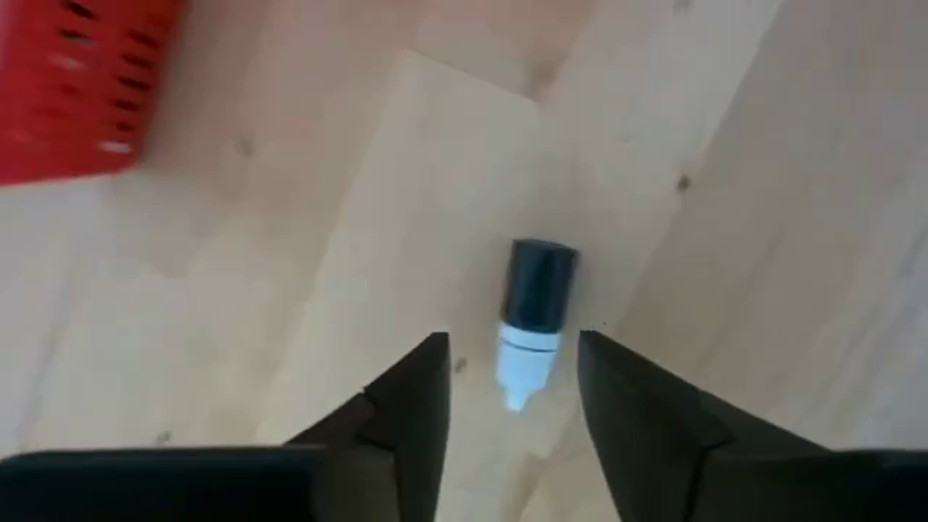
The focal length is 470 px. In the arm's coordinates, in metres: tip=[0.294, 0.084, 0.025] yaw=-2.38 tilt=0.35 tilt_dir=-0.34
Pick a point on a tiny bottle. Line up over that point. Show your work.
Tiny bottle: pixel (532, 315)
Going straight down, the gripper lands at: (516, 335)
Error right in the image ≈ 0.005 m
Error up in the image ≈ 0.005 m
Image right, in the arm's axes = (cos(yaw), sin(yaw)) = (cos(-2.38), sin(-2.38)) = (-0.724, -0.690)
Image up, in the arm's axes = (-sin(yaw), cos(yaw)) = (0.690, -0.724)
Move = error right × image right + error up × image up = 0.005 × (-0.724, -0.690) + 0.005 × (0.690, -0.724) = (0.000, -0.007) m
New position = tip + move = (0.294, 0.084) + (0.000, -0.007) = (0.294, 0.077) m
Length of the move = √(0.000² + (-0.007)²) = 0.007 m
Lined up to begin with (within 0.02 m)? 0.007 < 0.02, so yes
